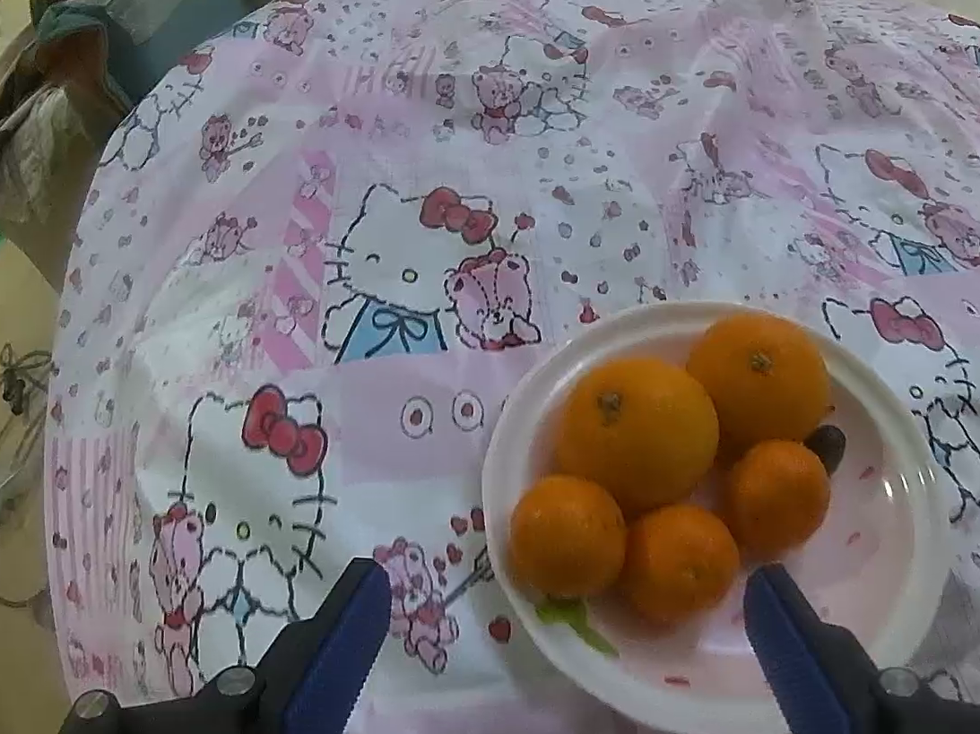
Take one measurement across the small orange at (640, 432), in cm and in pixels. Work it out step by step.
Actual size: about 5.8 cm
Edge pixels: (574, 388), (703, 474)
Size in the image = sqrt((703 - 574)^2 + (474 - 388)^2) = 155 px
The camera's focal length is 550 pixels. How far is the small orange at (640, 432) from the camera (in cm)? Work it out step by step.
Distance from the camera = focal length * actual size / size in the image = 550 * 5.8 / 155 = 20.6 cm
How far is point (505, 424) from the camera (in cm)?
22.3
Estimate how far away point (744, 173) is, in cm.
33.1
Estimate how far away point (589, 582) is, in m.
0.18
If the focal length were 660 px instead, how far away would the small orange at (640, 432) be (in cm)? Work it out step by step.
Distance from the camera = focal length * actual size / size in the image = 660 * 5.8 / 155 = 24.7 cm
